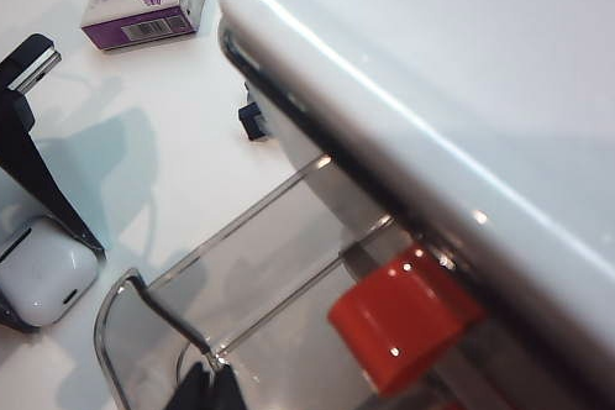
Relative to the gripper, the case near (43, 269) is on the left.
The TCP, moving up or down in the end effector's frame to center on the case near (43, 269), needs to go 97 mm down.
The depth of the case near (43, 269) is 265 mm.
